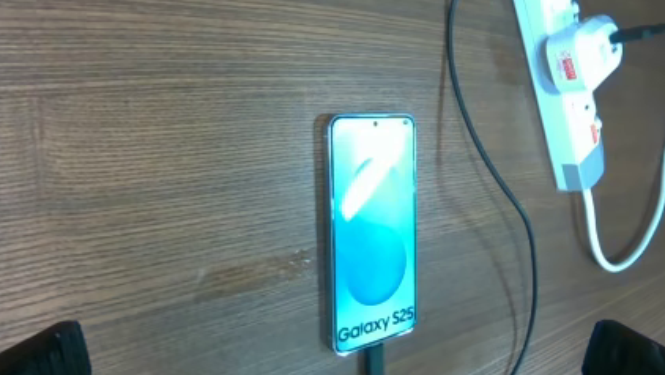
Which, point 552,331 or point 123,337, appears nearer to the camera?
point 123,337

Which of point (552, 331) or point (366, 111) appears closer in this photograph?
point (366, 111)

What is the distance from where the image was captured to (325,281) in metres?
0.315

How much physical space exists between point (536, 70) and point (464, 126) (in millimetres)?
97

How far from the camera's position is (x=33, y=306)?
0.724ft

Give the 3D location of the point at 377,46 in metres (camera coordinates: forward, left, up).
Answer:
(0.326, -0.029, 0.091)

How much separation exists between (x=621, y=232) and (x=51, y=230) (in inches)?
21.98

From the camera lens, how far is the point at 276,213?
290mm

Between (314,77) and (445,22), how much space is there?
0.124 m

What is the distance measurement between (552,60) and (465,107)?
8.3 cm

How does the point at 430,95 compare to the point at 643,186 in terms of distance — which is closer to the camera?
the point at 430,95

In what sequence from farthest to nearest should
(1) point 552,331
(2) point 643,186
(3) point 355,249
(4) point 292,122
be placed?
(2) point 643,186 → (1) point 552,331 → (3) point 355,249 → (4) point 292,122

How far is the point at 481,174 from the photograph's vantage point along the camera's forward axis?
40.1 centimetres

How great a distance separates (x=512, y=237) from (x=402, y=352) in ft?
0.481

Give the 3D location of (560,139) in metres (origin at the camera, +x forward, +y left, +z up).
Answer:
(0.443, -0.200, 0.042)

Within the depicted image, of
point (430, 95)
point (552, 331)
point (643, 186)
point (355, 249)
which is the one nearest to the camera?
point (355, 249)

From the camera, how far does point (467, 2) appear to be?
14.84 inches

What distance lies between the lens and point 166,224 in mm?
252

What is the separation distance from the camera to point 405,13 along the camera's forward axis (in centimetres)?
33.9

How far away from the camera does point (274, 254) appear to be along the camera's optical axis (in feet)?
0.957

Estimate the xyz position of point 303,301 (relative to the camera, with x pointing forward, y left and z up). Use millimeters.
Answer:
(306, 17, -68)

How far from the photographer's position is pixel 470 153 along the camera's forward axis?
1.281 ft

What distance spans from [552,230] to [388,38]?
0.849ft
